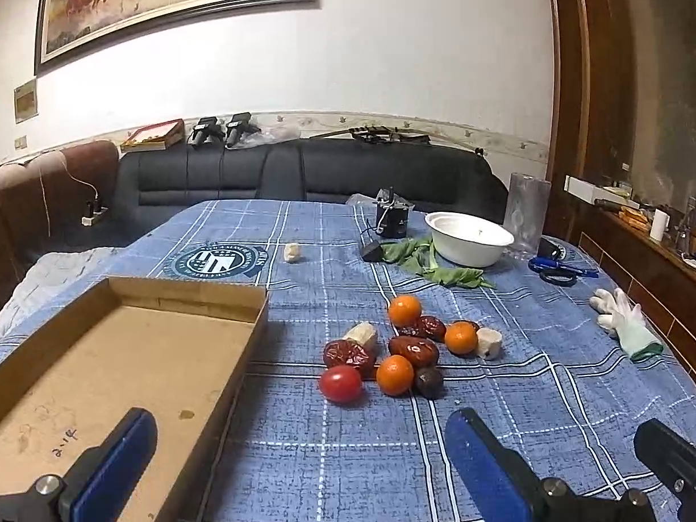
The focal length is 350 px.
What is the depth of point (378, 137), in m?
1.342
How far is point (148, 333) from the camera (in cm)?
32.7
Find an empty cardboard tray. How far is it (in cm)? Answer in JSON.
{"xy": [90, 372], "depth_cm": 26.8}
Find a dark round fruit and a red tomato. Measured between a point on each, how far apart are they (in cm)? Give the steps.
Dark round fruit: at (429, 382), depth ≈ 25.7 cm
Red tomato: at (341, 384), depth ≈ 24.8 cm
Gap in the image plane ≈ 7.1 cm
Depth gap = 25.7 − 24.8 = 0.9 cm
Distance = √(gap in the image plane² + depth gap²) = √(7.1² + 0.9²) = 7.2 cm
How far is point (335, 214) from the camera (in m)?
0.673
